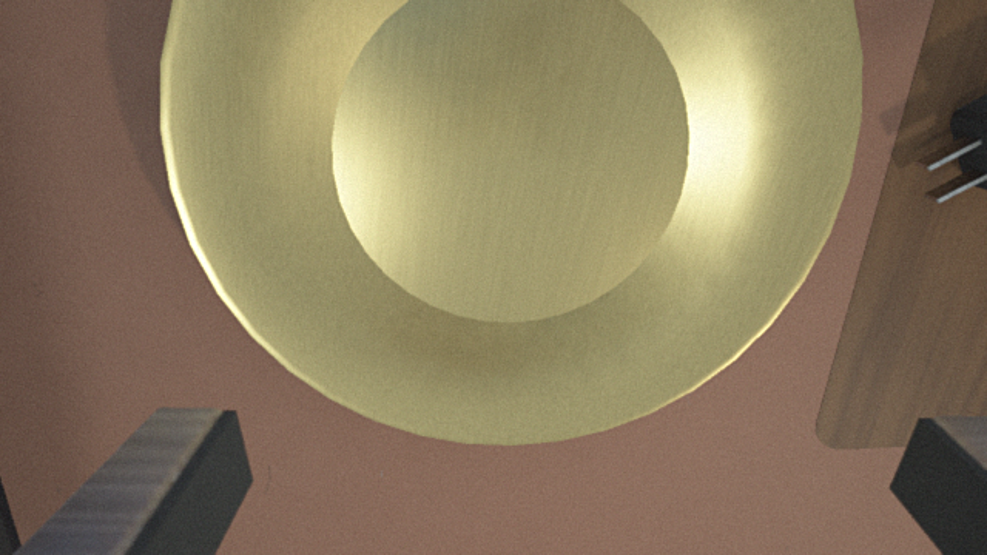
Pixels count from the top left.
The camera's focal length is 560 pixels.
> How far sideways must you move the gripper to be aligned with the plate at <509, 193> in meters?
0.006 to the left
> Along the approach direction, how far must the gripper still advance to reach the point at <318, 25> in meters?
0.117
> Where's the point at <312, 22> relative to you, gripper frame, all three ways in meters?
0.062 to the left, then 0.048 up, then 0.116 forward
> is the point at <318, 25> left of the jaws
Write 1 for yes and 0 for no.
1
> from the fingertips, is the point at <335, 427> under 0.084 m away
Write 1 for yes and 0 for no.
0
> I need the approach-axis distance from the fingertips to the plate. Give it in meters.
0.124
